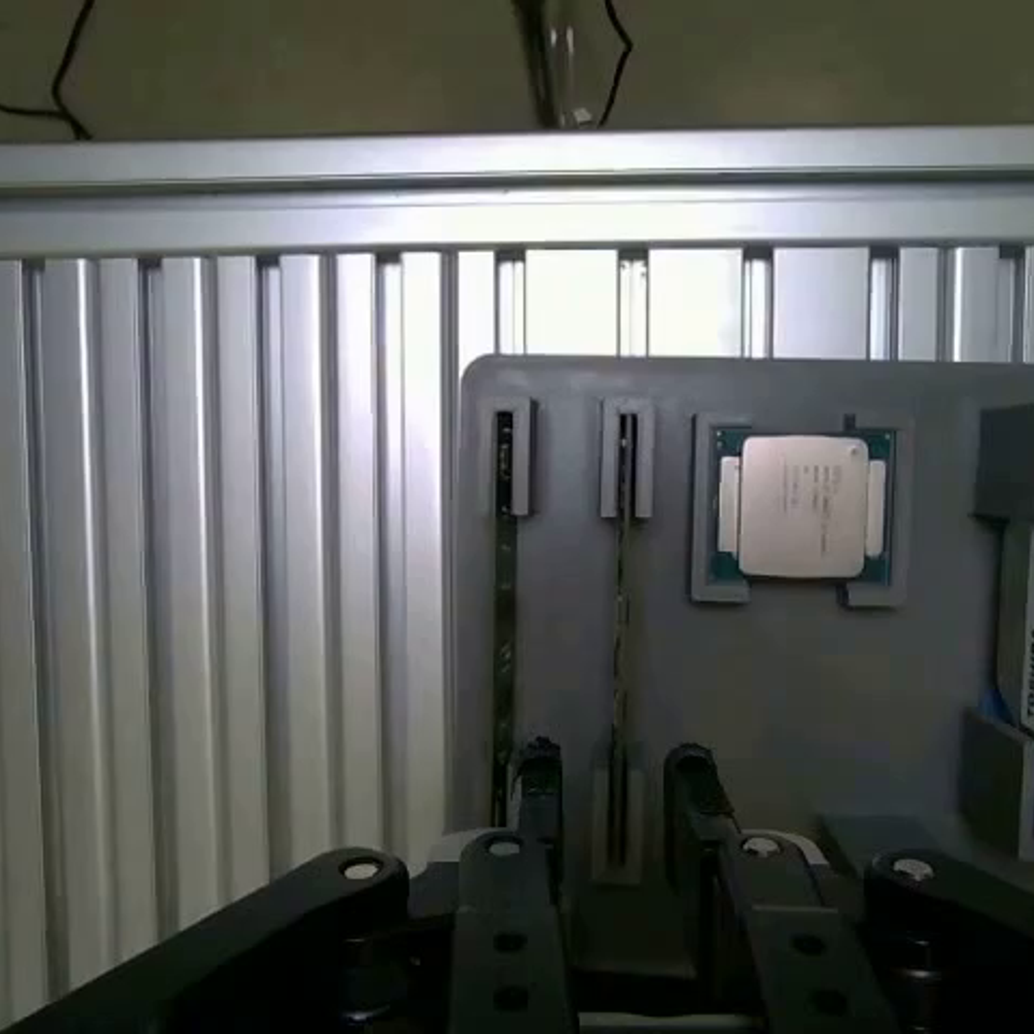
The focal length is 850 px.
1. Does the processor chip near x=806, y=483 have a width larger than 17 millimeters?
yep
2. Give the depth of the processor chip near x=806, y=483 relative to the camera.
about 0.249 meters
